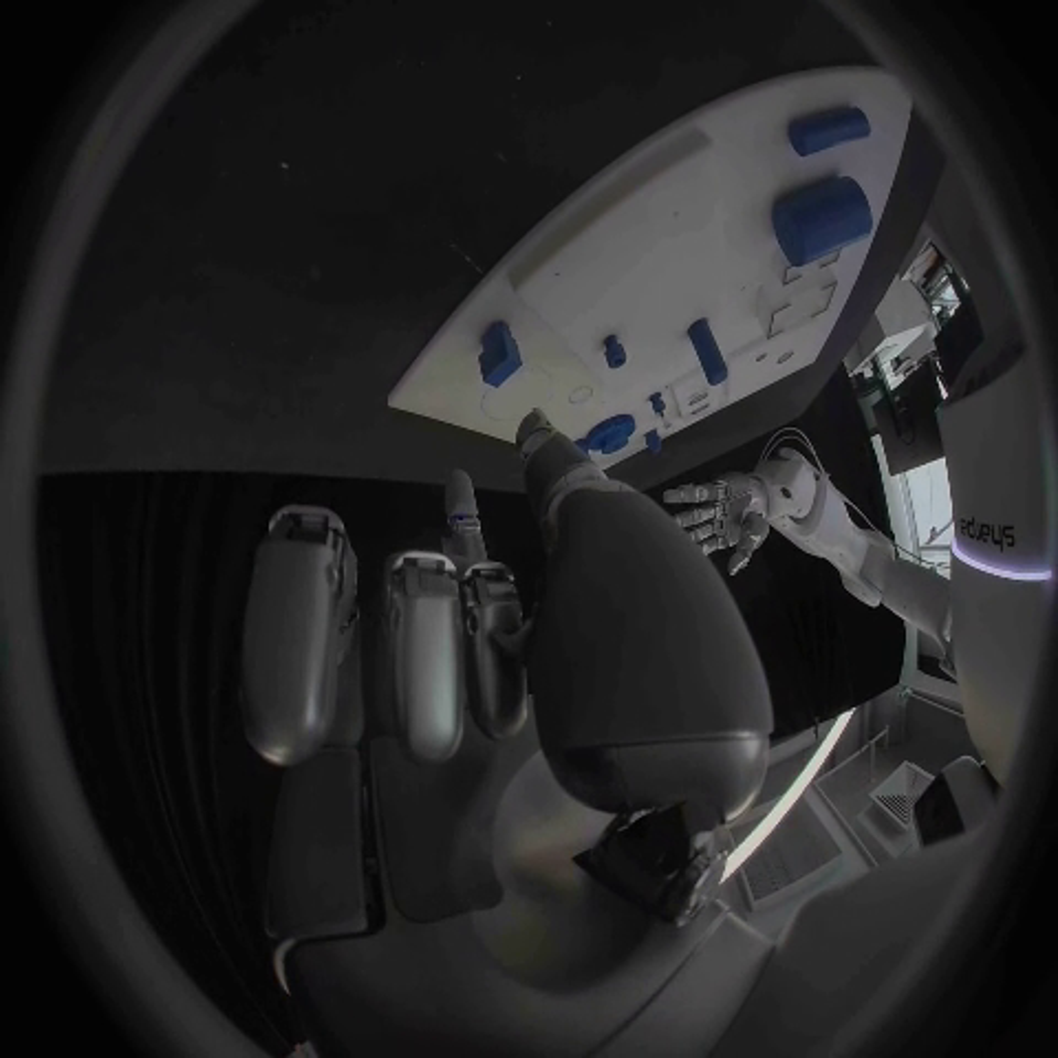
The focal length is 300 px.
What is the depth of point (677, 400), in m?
0.300
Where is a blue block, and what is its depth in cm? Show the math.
Location: (497, 358)
Endpoints: (485, 332), (508, 377)
Span in pixels = √((508 − 485)² + (377 − 332)²) = 51 px
True span ≈ 2.8 cm
Depth = focal length × true span / span in pixels = 300 × 2.8 / 51 = 16.5 cm
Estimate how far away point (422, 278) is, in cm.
12.7
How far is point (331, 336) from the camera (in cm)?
13.4
